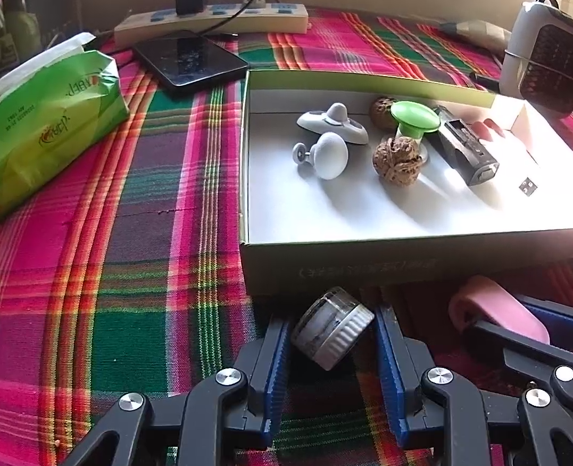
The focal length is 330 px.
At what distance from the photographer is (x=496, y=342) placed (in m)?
0.10

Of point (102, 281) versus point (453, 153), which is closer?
point (102, 281)

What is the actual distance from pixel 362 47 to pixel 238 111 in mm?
217

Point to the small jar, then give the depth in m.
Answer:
(333, 334), 0.102 m

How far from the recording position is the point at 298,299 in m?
0.14

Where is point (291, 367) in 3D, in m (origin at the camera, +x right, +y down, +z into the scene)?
(0.001, 0.053, 0.123)

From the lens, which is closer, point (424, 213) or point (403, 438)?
point (403, 438)

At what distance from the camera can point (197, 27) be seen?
340 millimetres

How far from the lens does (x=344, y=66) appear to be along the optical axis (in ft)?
0.97

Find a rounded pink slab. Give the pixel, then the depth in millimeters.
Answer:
[498, 312], 109 millimeters

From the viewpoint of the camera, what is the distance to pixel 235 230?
0.16 meters

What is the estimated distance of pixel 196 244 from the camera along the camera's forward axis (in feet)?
0.52

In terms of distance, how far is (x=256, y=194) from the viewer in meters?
0.18

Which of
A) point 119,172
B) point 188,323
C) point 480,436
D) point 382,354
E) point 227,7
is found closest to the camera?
point 480,436

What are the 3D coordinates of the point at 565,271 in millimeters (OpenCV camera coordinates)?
(175, 26, 151)

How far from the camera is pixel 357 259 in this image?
0.402ft

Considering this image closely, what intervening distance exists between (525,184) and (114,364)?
0.27 metres

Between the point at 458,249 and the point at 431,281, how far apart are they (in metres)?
0.03
